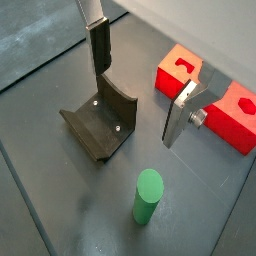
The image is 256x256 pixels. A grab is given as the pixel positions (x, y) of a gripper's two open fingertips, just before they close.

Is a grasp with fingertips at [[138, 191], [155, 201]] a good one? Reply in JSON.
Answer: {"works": false, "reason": "too_narrow"}

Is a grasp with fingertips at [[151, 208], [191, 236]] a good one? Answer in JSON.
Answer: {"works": false, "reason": "finger_hits_object"}

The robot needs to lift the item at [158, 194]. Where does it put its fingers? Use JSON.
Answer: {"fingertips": [[129, 184], [165, 207]]}

